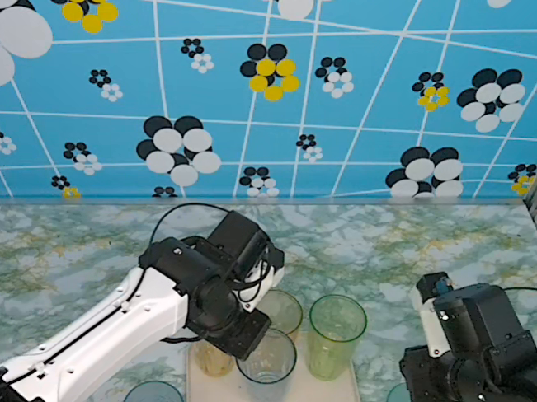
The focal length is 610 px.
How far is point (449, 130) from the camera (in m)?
1.138
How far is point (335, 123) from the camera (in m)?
1.138
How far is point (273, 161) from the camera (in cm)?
120.8
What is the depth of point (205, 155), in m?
1.191
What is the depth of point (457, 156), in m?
1.191
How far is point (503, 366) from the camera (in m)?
0.561
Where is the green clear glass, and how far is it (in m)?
(351, 320), 0.907 m
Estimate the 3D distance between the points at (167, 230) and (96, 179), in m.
0.190
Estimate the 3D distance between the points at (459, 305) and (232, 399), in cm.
45.8
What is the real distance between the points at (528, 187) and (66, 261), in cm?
94.1
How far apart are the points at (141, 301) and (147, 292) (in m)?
0.013
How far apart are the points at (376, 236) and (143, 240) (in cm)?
45.0
